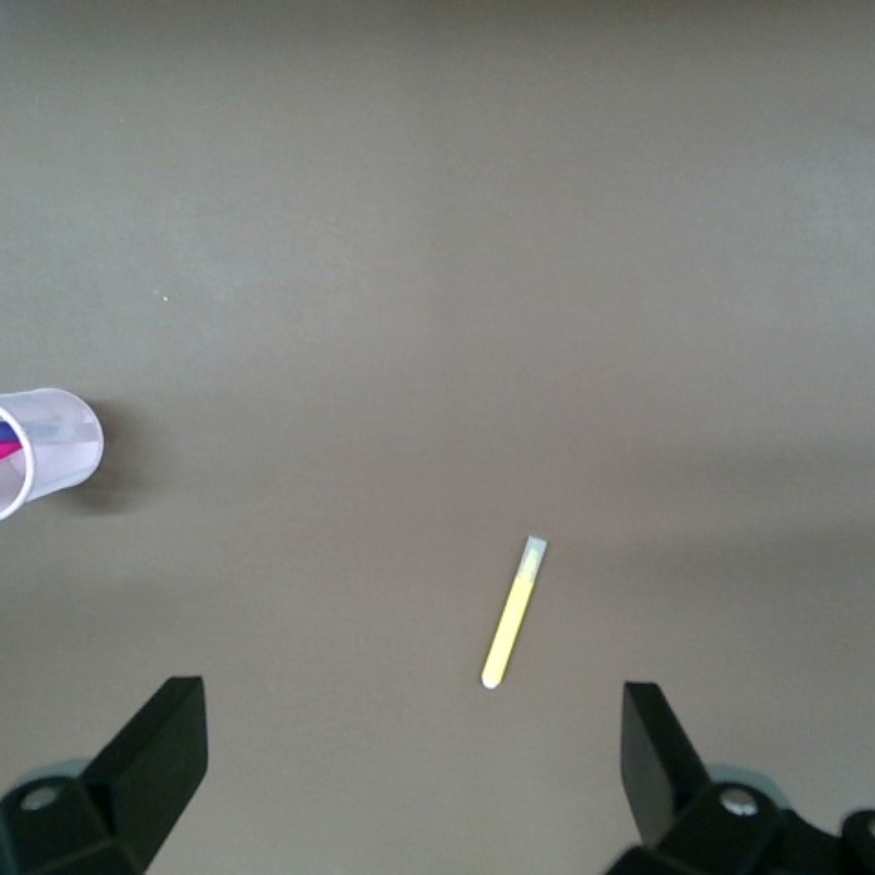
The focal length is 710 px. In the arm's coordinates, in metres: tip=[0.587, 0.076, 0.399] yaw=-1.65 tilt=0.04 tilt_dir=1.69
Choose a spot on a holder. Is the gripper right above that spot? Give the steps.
Holder: at (37, 454)
Going straight down, the gripper lands at: (469, 452)
Gap right in the picture ≈ -0.294 m
Gap up in the picture ≈ 0.013 m
Picture right, in the arm's axes = (cos(yaw), sin(yaw)) = (cos(-1.65), sin(-1.65)) = (-0.079, -0.997)
Picture up, in the arm's axes = (-sin(yaw), cos(yaw)) = (0.997, -0.079)
Move = gap right × picture right + gap up × picture up = -0.294 × (-0.079, -0.997) + 0.013 × (0.997, -0.079) = (0.036, 0.292) m
New position = tip + move = (0.587, 0.076) + (0.036, 0.292) = (0.623, 0.368) m
Length of the move = √(0.036² + 0.292²) = 0.294 m
Lined up (within 0.02 m)? 0.294 ≥ 0.02, so no
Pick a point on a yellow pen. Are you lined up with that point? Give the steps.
Yellow pen: at (509, 635)
Going straight down, the gripper lands at: (469, 452)
Gap right in the picture ≈ 0.031 m
Gap up in the picture ≈ -0.155 m
Picture right, in the arm's axes = (cos(yaw), sin(yaw)) = (cos(-1.65), sin(-1.65)) = (-0.079, -0.997)
Picture up, in the arm's axes = (-sin(yaw), cos(yaw)) = (0.997, -0.079)
Move = gap right × picture right + gap up × picture up = 0.031 × (-0.079, -0.997) + (-0.155) × (0.997, -0.079) = (-0.157, -0.019) m
New position = tip + move = (0.587, 0.076) + (-0.157, -0.019) = (0.430, 0.057) m
Length of the move = √((-0.157)² + (-0.019)²) = 0.158 m
Lined up (within 0.02 m)? 0.158 ≥ 0.02, so no
